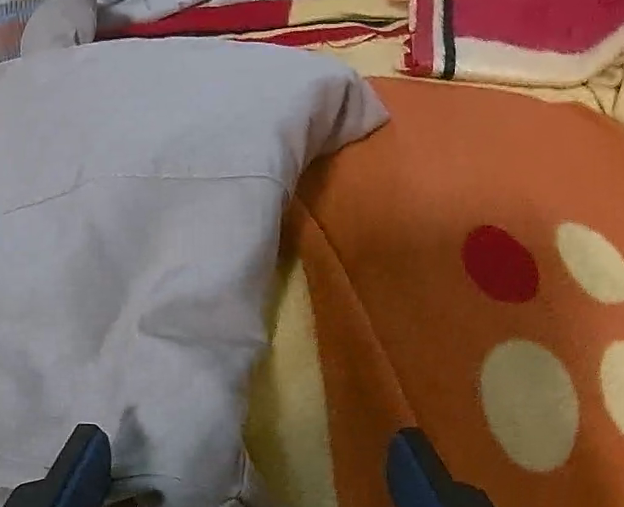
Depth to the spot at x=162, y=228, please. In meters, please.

Roughly 0.149 meters.

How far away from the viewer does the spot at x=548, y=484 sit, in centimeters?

Close to 12.2 centimeters.

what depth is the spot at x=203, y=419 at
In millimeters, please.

114 millimeters or so.

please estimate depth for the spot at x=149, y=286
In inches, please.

About 5.5 inches from the camera.

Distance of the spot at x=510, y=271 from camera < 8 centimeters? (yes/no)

No.

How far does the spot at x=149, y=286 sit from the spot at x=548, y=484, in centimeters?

Close to 12.3 centimeters.

